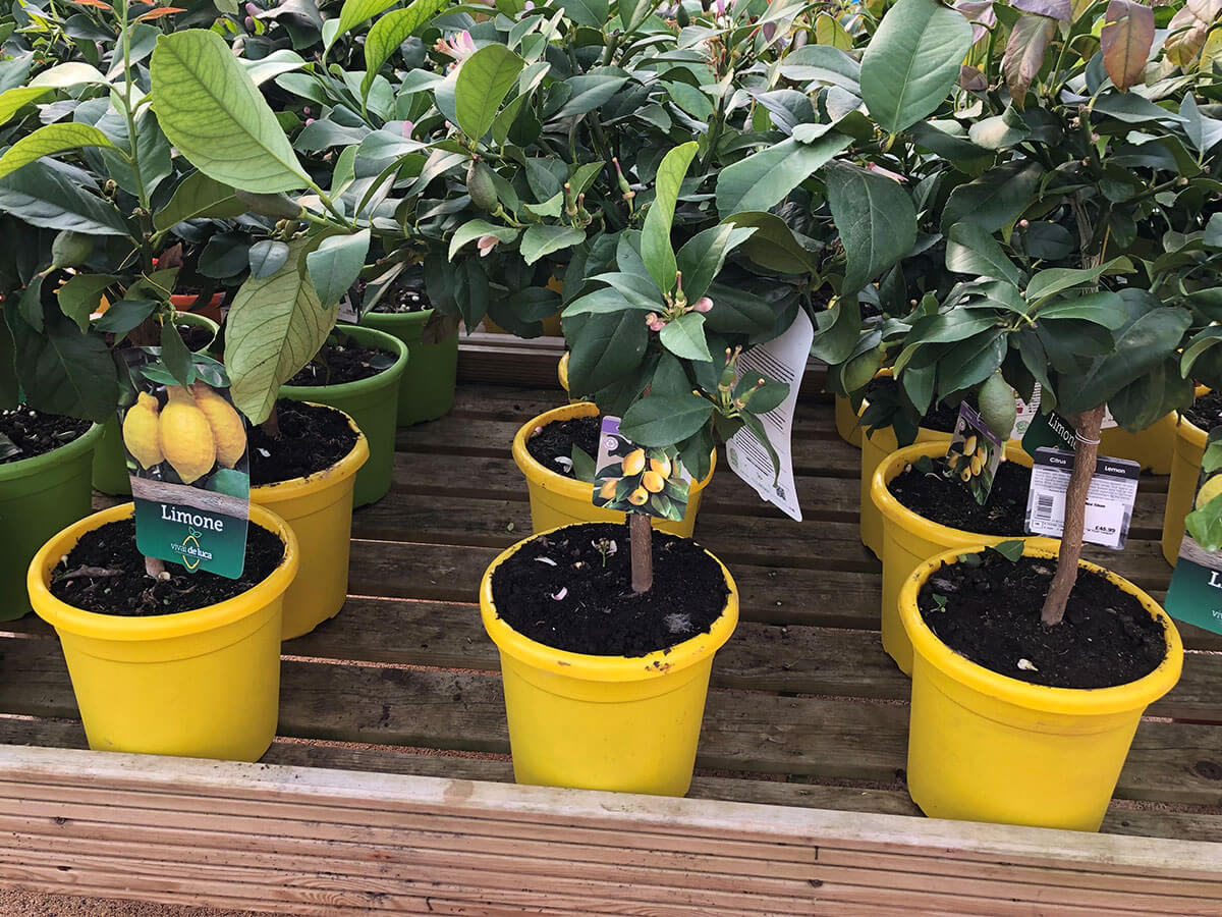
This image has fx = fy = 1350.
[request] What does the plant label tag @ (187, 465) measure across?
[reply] Around 9.0 centimeters, I'd say.
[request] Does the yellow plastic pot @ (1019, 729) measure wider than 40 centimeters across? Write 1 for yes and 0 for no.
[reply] 0
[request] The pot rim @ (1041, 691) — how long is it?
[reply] I'd put the pot rim @ (1041, 691) at 20.3 centimeters.
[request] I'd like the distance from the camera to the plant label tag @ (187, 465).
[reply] Its depth is about 101.3 centimeters.
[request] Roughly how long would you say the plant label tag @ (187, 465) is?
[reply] It measures roughly 17.5 centimeters.
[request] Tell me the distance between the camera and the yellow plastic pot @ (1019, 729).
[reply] 98.8 centimeters, roughly.
